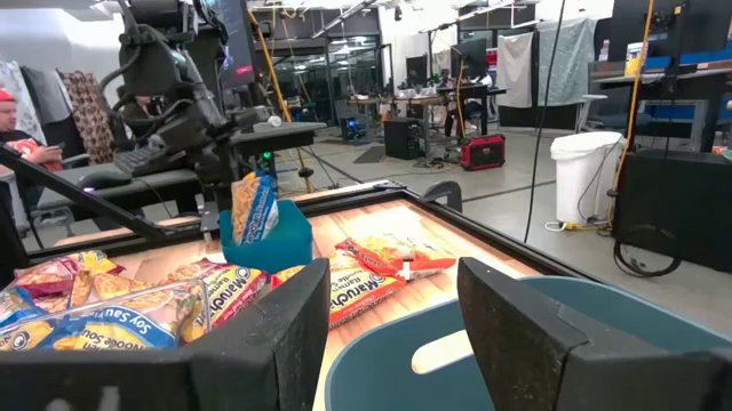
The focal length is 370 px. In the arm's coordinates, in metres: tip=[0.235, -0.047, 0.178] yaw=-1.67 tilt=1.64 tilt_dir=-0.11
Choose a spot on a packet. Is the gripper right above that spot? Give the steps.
Packet: at (254, 206)
Where the gripper would land: below the picture
Gap right in the picture ≈ -0.162 m
Gap up in the picture ≈ 0.367 m
Picture right, in the arm's axes = (cos(yaw), sin(yaw)) = (cos(-1.67), sin(-1.67)) = (-0.099, -0.995)
Picture up, in the arm's axes = (-sin(yaw), cos(yaw)) = (0.995, -0.099)
Move = gap right × picture right + gap up × picture up = -0.162 × (-0.099, -0.995) + 0.367 × (0.995, -0.099) = (0.381, 0.125) m
New position = tip + move = (0.235, -0.047) + (0.381, 0.125) = (0.616, 0.078) m
Distance to move = √(0.381² + 0.125²) = 0.401 m
Lined up (within 0.02 m)? 0.401 ≥ 0.02, so no
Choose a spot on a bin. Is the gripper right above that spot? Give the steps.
Bin: at (269, 244)
Where the gripper would land: below the picture
Gap right in the picture ≈ -0.149 m
Gap up in the picture ≈ 0.360 m
Picture right, in the arm's axes = (cos(yaw), sin(yaw)) = (cos(-1.67), sin(-1.67)) = (-0.099, -0.995)
Picture up, in the arm's axes = (-sin(yaw), cos(yaw)) = (0.995, -0.099)
Move = gap right × picture right + gap up × picture up = -0.149 × (-0.099, -0.995) + 0.360 × (0.995, -0.099) = (0.373, 0.113) m
New position = tip + move = (0.235, -0.047) + (0.373, 0.113) = (0.608, 0.066) m
Distance to move = √(0.373² + 0.113²) = 0.390 m
Lined up (within 0.02 m)? 0.390 ≥ 0.02, so no
